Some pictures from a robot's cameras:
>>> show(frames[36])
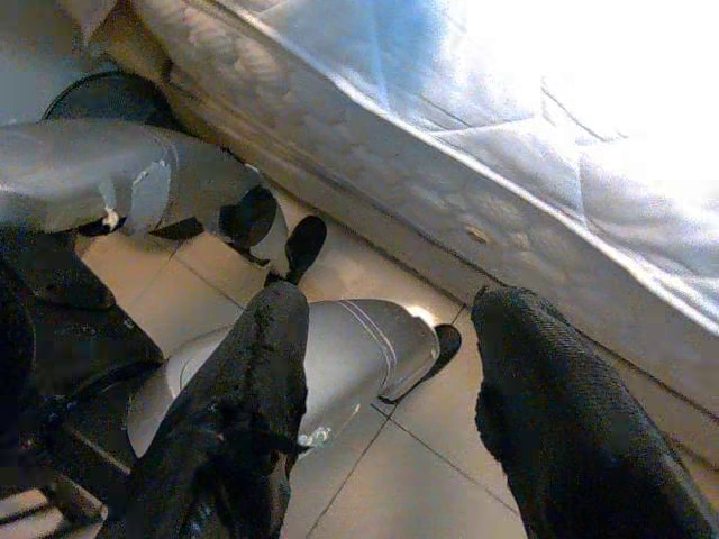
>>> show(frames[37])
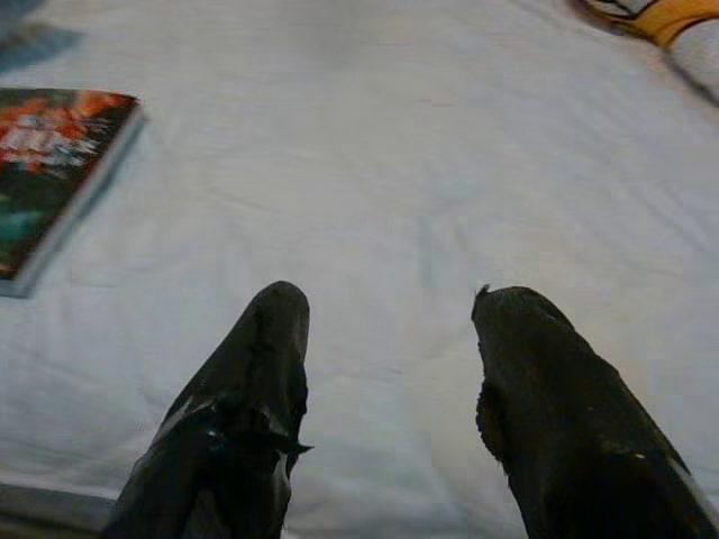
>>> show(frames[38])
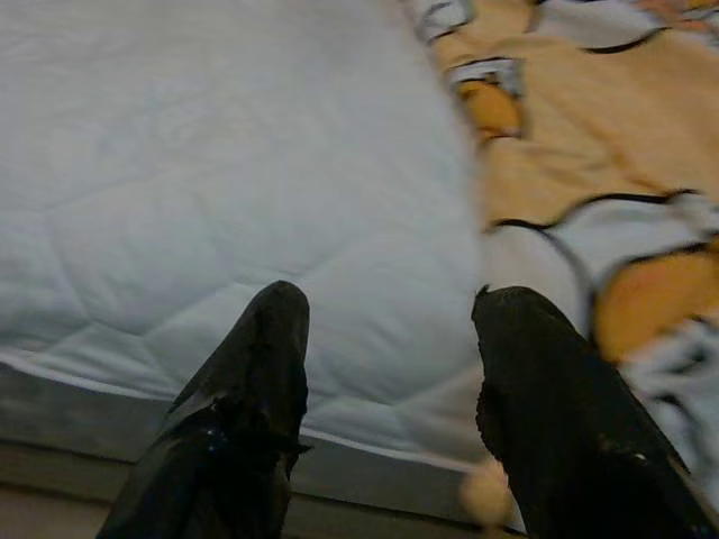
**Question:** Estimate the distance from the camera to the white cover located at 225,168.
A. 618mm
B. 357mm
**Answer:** B

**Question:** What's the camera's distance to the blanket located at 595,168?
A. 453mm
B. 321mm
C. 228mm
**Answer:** B

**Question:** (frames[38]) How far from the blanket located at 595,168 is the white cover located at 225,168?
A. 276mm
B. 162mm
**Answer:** A

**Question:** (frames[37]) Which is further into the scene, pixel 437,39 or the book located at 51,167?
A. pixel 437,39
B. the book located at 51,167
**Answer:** A

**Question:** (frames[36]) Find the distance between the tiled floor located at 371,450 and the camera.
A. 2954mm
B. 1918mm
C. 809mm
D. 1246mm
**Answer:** C

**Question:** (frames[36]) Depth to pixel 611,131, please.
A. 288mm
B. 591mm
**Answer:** A

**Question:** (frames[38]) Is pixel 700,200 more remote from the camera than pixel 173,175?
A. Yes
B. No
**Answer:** B

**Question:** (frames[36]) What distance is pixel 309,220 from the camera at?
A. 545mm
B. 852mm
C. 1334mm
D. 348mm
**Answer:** B

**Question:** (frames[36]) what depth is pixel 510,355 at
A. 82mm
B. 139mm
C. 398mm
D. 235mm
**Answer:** A

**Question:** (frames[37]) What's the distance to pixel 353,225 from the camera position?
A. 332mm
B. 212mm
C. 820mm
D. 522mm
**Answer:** A

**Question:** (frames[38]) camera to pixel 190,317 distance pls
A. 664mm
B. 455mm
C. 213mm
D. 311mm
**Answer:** D

